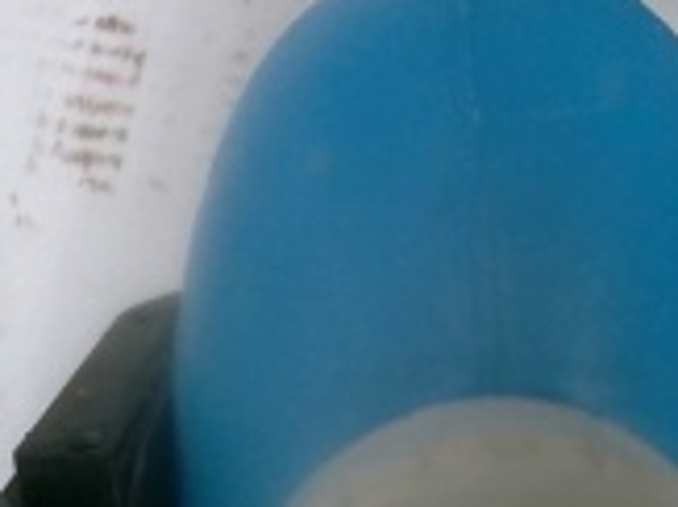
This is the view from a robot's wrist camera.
The spot at pixel column 172, row 180 — depth?
a) 1078 mm
b) 229 mm
c) 643 mm
d) 383 mm
d)
how far apart the spot at pixel column 93, row 434 and the spot at pixel column 172, row 180
a) 165 mm
b) 620 mm
c) 85 mm
d) 319 mm
d)
What's the depth of the spot at pixel column 630, row 155 in this frame?
a) 73 mm
b) 125 mm
a)
